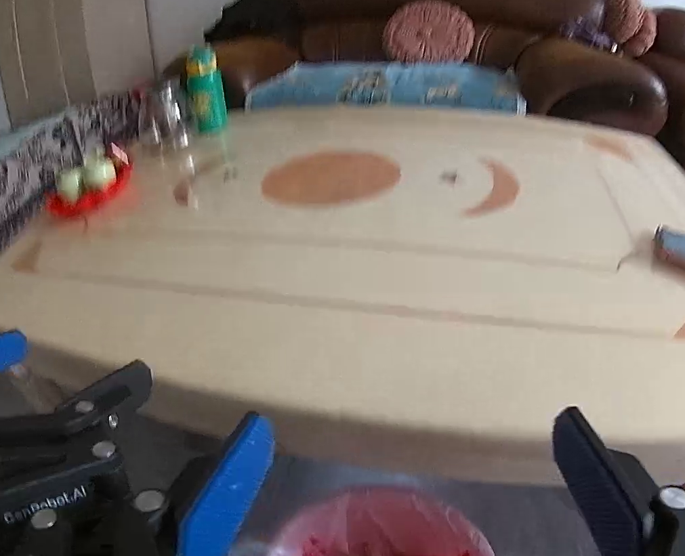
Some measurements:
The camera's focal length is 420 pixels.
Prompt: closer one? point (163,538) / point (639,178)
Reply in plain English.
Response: Point (163,538), I think.

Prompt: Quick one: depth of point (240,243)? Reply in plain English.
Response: That's 50.3 centimetres.

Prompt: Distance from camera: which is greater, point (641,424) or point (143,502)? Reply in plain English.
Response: Probably point (641,424).

